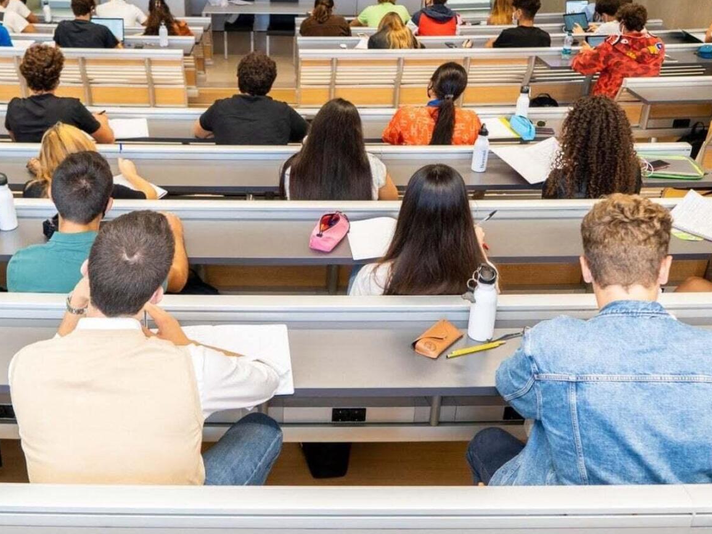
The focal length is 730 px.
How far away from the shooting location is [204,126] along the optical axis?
14.2 feet

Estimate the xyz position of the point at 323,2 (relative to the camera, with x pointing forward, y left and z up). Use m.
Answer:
(7.72, 0.35, 2.82)

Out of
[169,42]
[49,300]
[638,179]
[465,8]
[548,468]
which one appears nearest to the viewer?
[548,468]

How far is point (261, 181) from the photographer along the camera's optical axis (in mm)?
3735

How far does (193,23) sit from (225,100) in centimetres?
492

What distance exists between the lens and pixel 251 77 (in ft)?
13.6

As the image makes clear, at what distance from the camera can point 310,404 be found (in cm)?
227

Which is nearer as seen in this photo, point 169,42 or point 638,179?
point 638,179

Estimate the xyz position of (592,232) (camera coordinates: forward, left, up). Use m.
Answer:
(1.84, -0.57, 0.09)

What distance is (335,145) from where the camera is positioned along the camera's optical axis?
3.34m

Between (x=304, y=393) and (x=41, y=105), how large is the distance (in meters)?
2.84

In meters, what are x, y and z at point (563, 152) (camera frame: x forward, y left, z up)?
(3.55, -0.97, 0.54)

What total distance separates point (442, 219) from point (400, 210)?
8.2 inches

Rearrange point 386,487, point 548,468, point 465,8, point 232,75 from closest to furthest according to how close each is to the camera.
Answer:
1. point 386,487
2. point 548,468
3. point 232,75
4. point 465,8

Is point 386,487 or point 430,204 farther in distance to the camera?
point 430,204

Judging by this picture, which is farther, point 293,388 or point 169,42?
point 169,42

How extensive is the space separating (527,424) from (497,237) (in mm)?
947

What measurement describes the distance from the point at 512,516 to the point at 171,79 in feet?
17.1

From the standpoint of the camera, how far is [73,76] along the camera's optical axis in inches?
229

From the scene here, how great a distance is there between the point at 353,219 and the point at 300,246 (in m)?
0.32

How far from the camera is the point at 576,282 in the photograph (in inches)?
135

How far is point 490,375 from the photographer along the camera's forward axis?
2.13 metres

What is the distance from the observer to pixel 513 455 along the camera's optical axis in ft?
6.99
